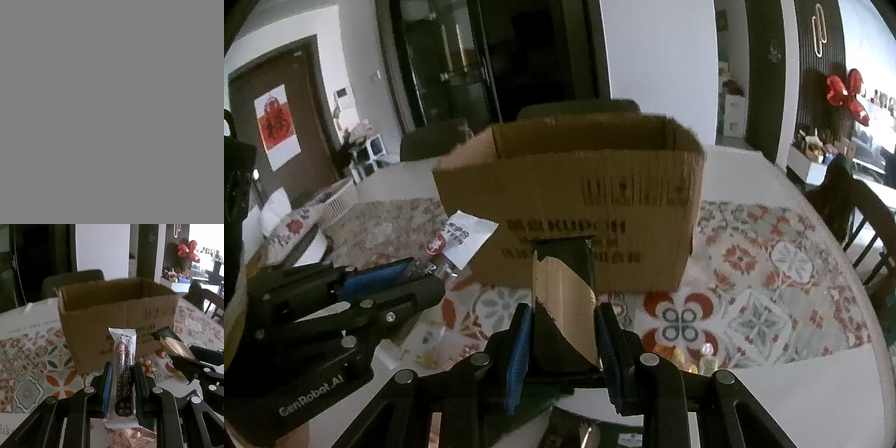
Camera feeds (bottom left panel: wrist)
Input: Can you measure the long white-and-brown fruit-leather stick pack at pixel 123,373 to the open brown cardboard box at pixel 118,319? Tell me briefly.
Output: About 110 millimeters apart.
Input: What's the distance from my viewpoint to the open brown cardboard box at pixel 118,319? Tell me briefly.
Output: 202 millimeters.
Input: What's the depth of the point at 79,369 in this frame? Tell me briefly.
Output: 245 millimeters or so.
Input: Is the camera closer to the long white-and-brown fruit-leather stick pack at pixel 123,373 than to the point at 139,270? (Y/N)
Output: Y
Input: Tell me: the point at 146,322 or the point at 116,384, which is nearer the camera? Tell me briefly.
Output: The point at 116,384 is closest.
